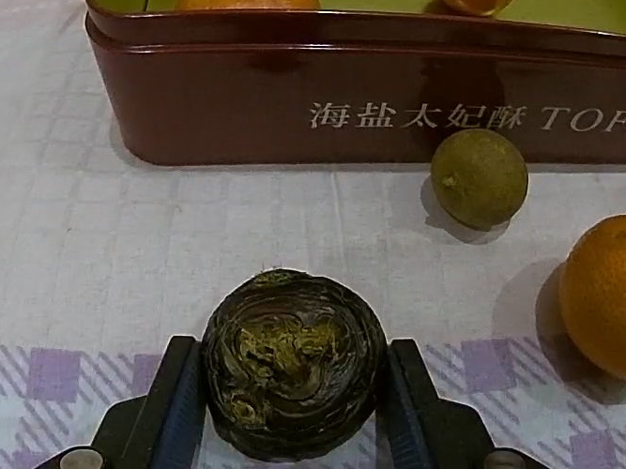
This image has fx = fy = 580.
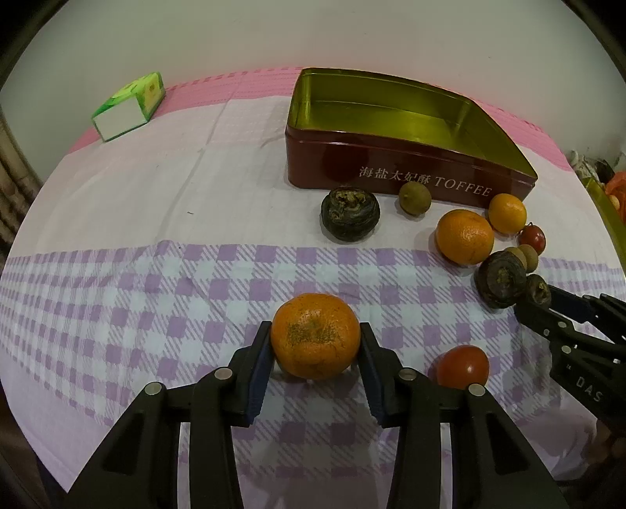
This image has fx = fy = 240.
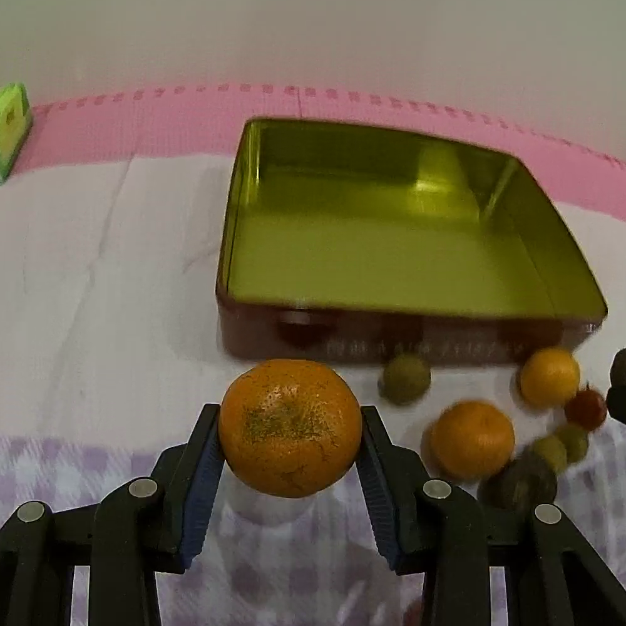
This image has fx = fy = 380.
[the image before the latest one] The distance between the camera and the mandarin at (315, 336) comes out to 10 cm.
